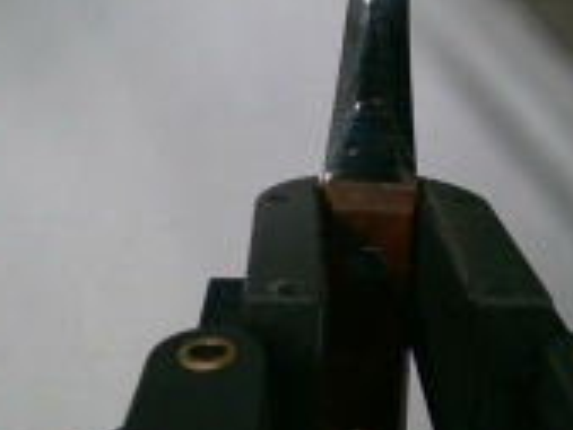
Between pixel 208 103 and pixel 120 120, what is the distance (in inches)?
1.03

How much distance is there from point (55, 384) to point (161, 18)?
0.360 ft

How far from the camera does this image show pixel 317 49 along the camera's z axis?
0.209 m

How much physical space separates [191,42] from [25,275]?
82 millimetres

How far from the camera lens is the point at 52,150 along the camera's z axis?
21.2 centimetres

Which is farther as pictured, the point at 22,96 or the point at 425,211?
the point at 22,96

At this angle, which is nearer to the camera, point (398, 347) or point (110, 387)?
point (398, 347)

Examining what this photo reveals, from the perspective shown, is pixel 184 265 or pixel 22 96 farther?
pixel 22 96

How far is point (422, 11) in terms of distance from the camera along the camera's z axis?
0.208 m

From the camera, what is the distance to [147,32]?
221 mm

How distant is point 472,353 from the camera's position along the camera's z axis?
7.1 cm

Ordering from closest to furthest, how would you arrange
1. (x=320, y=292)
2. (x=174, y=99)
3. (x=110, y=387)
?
(x=320, y=292) → (x=110, y=387) → (x=174, y=99)

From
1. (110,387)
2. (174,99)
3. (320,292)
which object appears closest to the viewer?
(320,292)

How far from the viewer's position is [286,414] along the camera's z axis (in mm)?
72

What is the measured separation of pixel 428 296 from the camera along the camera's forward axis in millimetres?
84

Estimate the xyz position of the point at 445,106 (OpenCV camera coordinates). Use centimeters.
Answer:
(4.3, -2.9, 19.7)

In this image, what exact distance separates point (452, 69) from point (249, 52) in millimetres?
58

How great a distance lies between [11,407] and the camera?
18.8cm

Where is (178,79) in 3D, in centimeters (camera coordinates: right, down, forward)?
(-3.1, -4.0, 21.3)

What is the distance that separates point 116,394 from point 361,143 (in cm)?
12.0

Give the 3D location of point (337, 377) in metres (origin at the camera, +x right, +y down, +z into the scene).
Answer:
(0.006, 0.019, 0.088)

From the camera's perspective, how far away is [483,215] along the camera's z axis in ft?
0.284
